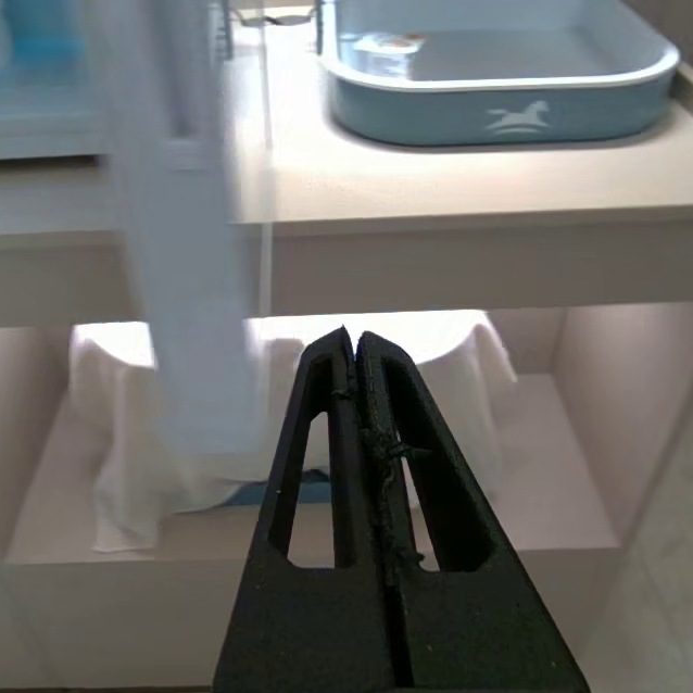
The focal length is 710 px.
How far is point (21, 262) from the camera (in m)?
0.608
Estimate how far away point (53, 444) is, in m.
1.084
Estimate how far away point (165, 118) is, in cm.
25.0
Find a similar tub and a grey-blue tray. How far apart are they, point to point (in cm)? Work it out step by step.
Similar tub: pixel (387, 47), depth ≈ 69.4 cm
Grey-blue tray: pixel (500, 103), depth ≈ 64.5 cm
Difference across the image ≈ 12.4 cm
Depth difference = 69.4 − 64.5 = 4.9 cm
Total distance = √(difference across the image² + depth difference²) = √(12.4² + 4.9²) = 13.3 cm
